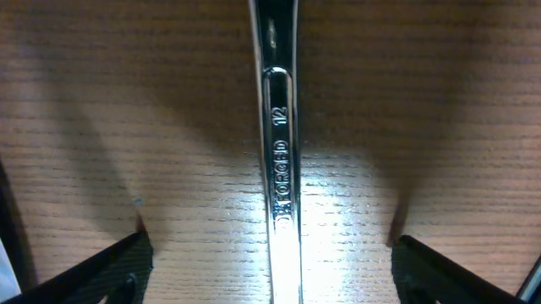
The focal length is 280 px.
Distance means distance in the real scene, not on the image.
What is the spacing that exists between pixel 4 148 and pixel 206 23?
0.068 m

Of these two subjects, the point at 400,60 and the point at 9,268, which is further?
the point at 9,268

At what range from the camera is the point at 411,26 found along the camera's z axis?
0.214 feet

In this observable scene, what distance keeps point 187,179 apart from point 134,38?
4.0 centimetres

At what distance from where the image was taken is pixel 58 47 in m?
0.066

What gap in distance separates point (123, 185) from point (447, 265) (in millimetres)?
93

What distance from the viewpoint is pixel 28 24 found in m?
0.063

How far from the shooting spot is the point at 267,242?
9.6 centimetres

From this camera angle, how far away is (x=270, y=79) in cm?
6.9

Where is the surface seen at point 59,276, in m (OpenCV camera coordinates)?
(-0.049, 0.029, 0.064)

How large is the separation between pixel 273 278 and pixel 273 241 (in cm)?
1.9

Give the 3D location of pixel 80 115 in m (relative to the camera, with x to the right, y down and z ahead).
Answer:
(-0.051, -0.010, 0.074)

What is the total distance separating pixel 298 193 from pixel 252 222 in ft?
0.064

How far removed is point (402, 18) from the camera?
6.4cm

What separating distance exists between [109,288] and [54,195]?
1.39 inches

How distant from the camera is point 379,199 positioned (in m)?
0.089

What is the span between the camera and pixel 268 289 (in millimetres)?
108

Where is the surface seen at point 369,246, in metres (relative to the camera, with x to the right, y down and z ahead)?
(0.036, 0.034, 0.099)

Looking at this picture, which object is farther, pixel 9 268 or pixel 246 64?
pixel 9 268

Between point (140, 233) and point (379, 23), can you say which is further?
point (140, 233)

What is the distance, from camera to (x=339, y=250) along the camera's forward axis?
0.326ft
